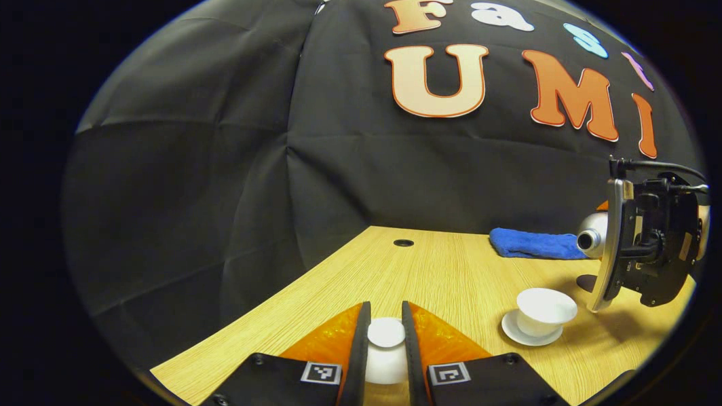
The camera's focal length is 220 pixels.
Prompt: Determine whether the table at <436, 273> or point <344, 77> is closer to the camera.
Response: That's the table at <436, 273>.

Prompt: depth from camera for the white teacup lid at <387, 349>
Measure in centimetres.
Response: Its depth is about 8.7 centimetres.

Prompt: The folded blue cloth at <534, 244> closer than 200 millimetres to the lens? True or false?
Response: false

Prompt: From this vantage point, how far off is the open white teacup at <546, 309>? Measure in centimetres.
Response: I'd estimate 14.5 centimetres.

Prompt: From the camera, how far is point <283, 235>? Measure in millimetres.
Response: The depth is 657 millimetres.

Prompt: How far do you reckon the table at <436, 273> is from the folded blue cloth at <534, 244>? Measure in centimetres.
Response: Roughly 30.1 centimetres in a straight line.

